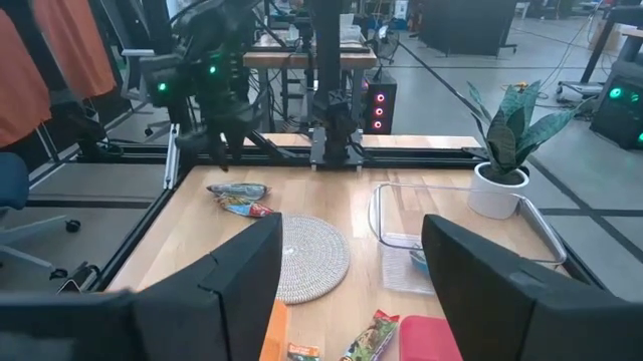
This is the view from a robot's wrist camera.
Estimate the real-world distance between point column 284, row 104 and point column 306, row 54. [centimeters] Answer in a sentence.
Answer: The segment joining point column 284, row 104 and point column 306, row 54 has a length of 88.4 cm.
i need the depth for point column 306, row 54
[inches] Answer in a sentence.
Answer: Looking through the camera, point column 306, row 54 is about 71.3 in away.
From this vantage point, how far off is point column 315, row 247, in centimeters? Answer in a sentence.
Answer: Measured from the camera, point column 315, row 247 is 54.0 cm away.
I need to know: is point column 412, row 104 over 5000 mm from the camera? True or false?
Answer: false
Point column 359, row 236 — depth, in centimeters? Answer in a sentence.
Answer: The camera is separated from point column 359, row 236 by 57.5 cm.
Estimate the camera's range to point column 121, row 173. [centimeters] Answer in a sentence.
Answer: Point column 121, row 173 sits 226.0 cm from the camera.
